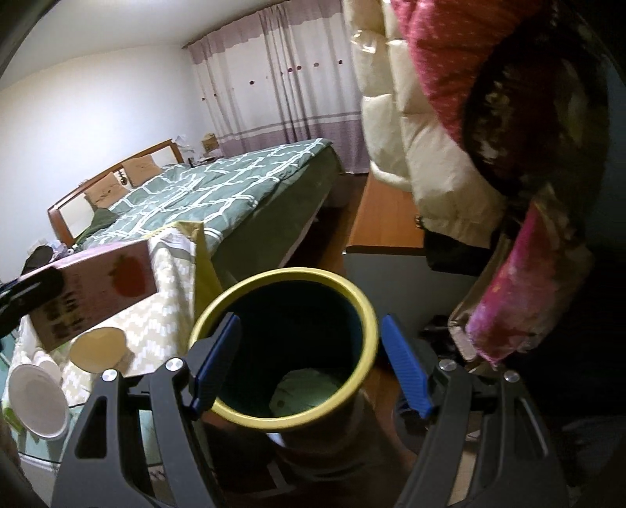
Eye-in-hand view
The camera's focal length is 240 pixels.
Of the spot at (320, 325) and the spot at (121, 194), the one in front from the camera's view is the spot at (320, 325).
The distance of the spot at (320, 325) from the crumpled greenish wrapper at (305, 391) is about 15.4 cm.
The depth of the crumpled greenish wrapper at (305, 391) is 41.1 cm.
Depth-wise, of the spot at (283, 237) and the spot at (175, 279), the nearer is the spot at (175, 279).
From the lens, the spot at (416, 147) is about 20.0 cm away.
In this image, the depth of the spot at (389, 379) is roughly 77.1 cm.
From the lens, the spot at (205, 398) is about 6.6 cm away.
